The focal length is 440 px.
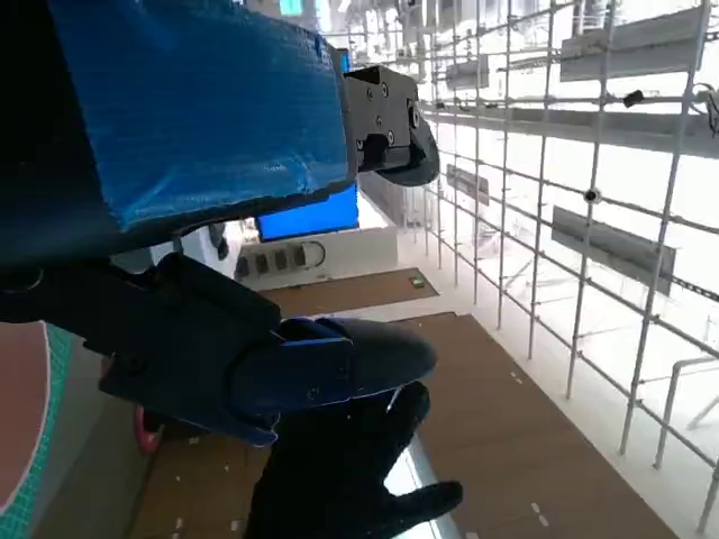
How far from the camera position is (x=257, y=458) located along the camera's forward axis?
7.345 feet

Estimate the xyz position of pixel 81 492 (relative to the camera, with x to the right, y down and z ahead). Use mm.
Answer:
(-1034, 823, 1630)

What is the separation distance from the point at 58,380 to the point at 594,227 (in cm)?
267.9

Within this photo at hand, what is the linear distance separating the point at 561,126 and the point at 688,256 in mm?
995

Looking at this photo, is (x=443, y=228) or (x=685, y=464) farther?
(x=443, y=228)

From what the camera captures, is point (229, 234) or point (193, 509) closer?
point (229, 234)

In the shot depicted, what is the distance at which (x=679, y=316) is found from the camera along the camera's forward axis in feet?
7.543

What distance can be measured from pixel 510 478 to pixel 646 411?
911mm

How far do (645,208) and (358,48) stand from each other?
3.234 metres

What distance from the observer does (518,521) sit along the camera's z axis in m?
1.844

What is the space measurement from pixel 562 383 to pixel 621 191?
47.60 inches

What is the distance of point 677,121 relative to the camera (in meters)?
1.952

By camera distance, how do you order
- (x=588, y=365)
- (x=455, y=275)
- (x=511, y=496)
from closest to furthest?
(x=511, y=496), (x=588, y=365), (x=455, y=275)

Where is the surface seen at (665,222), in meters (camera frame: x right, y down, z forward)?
(1.522, -0.245, 2.158)

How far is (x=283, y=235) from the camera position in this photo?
1.408 metres

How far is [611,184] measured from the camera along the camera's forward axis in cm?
239.6

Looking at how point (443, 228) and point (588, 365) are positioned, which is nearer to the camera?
point (588, 365)

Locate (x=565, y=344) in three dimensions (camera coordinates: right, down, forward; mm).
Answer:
(1358, 470, 2868)

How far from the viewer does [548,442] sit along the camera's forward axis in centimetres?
221.7

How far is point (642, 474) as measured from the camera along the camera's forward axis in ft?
6.976

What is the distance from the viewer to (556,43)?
8.594ft

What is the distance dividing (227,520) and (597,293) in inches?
94.34

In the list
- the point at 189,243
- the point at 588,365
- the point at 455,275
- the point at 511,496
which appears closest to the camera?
the point at 189,243
